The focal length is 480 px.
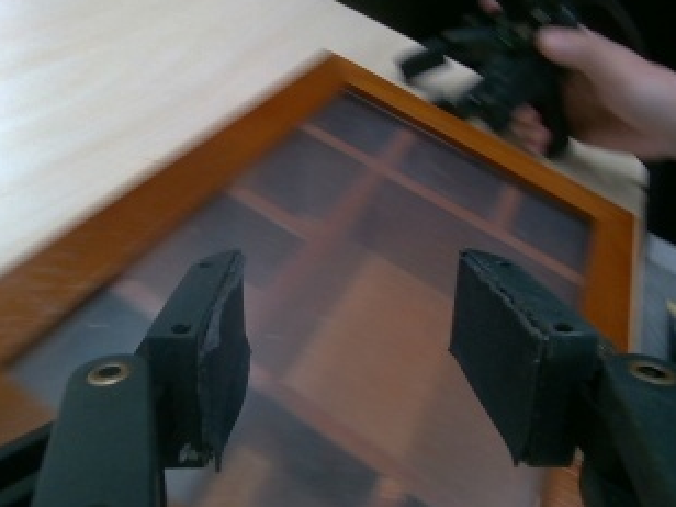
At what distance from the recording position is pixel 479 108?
331 millimetres

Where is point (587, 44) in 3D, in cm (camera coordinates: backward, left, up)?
(-32.1, -16.2, 13.6)

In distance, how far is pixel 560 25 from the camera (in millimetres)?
324

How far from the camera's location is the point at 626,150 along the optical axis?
0.375 m

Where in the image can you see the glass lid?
(345, 356)

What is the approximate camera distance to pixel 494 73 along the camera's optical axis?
1.109 feet

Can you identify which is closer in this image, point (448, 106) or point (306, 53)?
point (448, 106)

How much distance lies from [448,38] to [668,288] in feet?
6.574

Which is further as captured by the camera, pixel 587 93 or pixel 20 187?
pixel 587 93

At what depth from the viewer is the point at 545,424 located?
0.251ft

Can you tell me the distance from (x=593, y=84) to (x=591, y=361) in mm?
330

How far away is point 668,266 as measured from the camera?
205.3cm

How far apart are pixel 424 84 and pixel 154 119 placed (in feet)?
0.801

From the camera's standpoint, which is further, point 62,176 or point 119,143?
point 119,143

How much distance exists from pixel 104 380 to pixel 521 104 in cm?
34.5

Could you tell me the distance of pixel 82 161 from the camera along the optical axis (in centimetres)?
25.4

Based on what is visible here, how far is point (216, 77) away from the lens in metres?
0.344

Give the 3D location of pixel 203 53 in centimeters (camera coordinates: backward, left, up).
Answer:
(-36.0, 10.4, 15.3)
